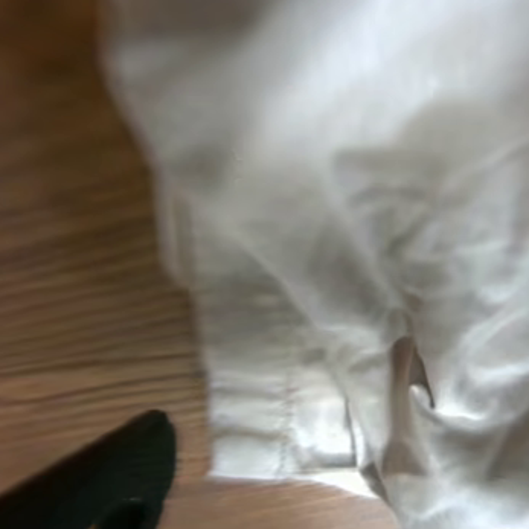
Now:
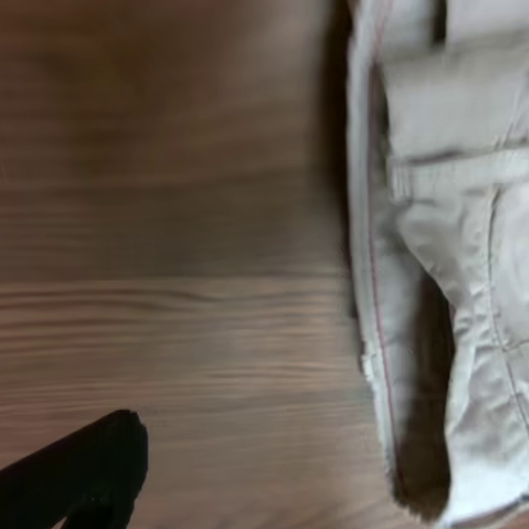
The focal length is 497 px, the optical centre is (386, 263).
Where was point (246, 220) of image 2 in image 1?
[22, 316]
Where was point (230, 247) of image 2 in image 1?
[14, 350]
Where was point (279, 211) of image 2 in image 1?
[63, 301]
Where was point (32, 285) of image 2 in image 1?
out of view
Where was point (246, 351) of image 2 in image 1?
hidden
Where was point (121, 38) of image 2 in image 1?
out of view
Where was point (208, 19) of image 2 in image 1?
out of view
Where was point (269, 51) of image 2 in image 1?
out of view
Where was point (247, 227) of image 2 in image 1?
[27, 325]
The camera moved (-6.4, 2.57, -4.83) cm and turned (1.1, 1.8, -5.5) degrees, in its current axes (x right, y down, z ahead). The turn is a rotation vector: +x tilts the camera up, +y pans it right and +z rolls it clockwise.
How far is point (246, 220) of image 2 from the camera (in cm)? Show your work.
In image 1: (22, 316)
Lens distortion: small
With the camera's turn undone = (22, 316) rotated by (-1.1, -1.8, 5.5) degrees = (-7, 290)
Shift in x = -7 - 246 = -253 px
Pixels from centre = -7 - 386 = -393 px
Depth = (focal length * move right - pixels from centre * move ahead) / shift = (497 * (-6.4) - (-393) * (-4.83)) / (-253) = (-3180.8 - 1898.19) / (-253) = -5078.99 / (-253) = 20.1 cm
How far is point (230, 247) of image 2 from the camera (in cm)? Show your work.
In image 1: (14, 350)
Lens distortion: small
With the camera's turn undone = (14, 350) rotated by (-1.1, -1.8, 5.5) degrees = (-19, 324)
Shift in x = -19 - 230 = -249 px
Pixels from centre = -19 - 386 = -405 px
Depth = (focal length * move right - pixels from centre * move ahead) / shift = (497 * (-6.4) - (-405) * (-4.83)) / (-249) = (-3180.8 - 1956.15) / (-249) = -5136.95 / (-249) = 20.6 cm
